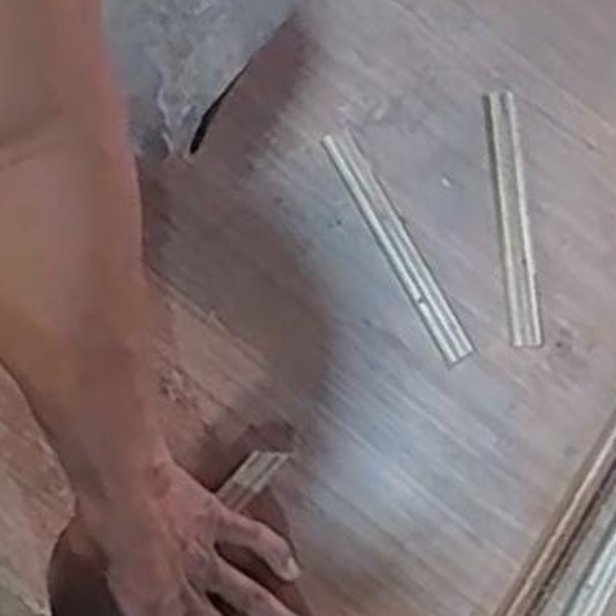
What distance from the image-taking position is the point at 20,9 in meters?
0.282

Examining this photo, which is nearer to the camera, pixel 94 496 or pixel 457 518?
pixel 94 496

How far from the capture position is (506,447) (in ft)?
2.053

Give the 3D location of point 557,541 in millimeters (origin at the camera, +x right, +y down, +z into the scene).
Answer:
(142, 132, 604)

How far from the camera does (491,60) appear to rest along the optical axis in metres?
0.649

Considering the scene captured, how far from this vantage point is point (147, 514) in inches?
20.09

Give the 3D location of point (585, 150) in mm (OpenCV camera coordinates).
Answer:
(171, -97, 650)

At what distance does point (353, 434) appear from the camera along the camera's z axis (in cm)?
61.9

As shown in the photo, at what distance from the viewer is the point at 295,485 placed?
0.613 m

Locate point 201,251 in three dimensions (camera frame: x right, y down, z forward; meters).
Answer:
(-0.063, -0.034, 0.633)

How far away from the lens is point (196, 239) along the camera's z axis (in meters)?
0.633

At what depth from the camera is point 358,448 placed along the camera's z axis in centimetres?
61.9

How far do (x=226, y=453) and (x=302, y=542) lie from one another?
66mm

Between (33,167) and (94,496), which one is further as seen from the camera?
(94,496)

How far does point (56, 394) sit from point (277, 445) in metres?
0.213

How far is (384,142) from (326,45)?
0.232 feet

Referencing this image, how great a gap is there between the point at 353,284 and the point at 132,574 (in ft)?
0.691

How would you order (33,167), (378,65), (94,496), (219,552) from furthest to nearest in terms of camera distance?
(378,65)
(219,552)
(94,496)
(33,167)

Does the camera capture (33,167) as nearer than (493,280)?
Yes

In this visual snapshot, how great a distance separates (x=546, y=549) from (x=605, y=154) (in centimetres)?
24.1

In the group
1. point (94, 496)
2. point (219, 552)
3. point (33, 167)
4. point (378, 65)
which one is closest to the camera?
point (33, 167)

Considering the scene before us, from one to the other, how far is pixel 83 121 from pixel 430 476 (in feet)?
1.158

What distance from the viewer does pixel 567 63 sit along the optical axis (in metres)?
0.655
